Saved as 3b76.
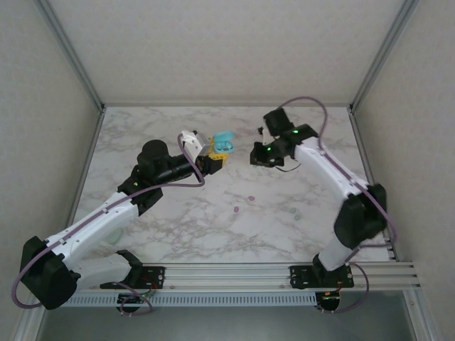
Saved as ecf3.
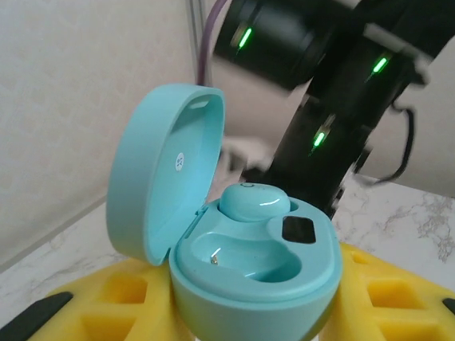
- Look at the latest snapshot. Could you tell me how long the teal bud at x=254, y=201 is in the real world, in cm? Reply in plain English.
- Roughly 2.2 centimeters.
